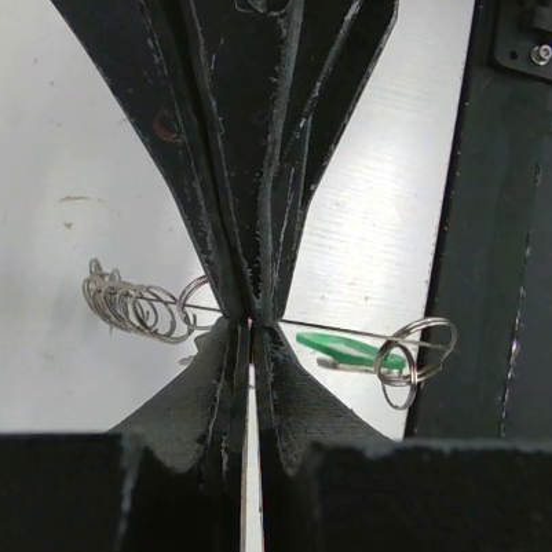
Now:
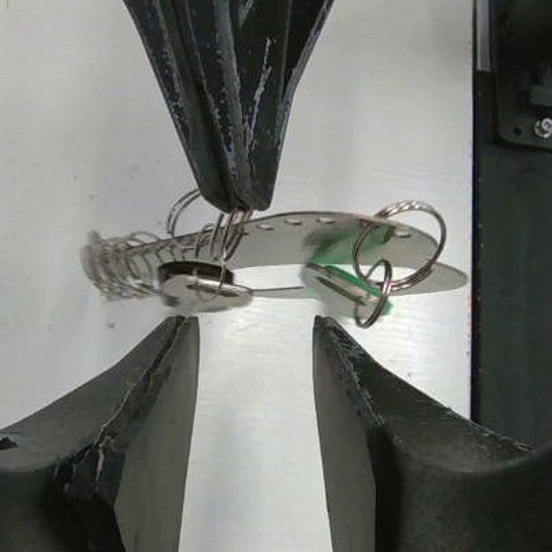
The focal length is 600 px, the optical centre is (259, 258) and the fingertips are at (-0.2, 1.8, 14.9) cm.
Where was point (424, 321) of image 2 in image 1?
[389, 246]
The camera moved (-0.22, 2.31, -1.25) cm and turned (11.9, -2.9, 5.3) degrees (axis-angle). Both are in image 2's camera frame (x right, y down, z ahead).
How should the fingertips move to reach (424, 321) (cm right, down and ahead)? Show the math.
Match in image 1: (389, 246)
Lens distortion: small
Corrected for the turn = (389, 246) rotated by (-11.9, 2.9, -5.3) degrees = (428, 359)
Shift in y = 359 - 321 = 38 px
Pixels from centre = 359 - 258 = 101 px
Depth = (focal length * move down - pixels from centre * move ahead) / shift = (600 * 2.31 - 101 * (-1.25)) / 38 = (1386 - (-126.25)) / 38 = 1512.25 / 38 = 39.8 cm
Right of the camera = (x - centre x) * depth / focal length = (424 - 259) * 39.8 / 600 = 10.9 cm
Down from the camera = (y - centre y) * depth / focal length = (321 - 258) * 39.8 / 600 = 4.2 cm
Offset = (right, down, depth) - fingertips = (10.9, 4.2, 39.8) - (-0.2, 1.8, 14.9) = (11.1, 2.4, 24.9) cm
Between the fingers? no
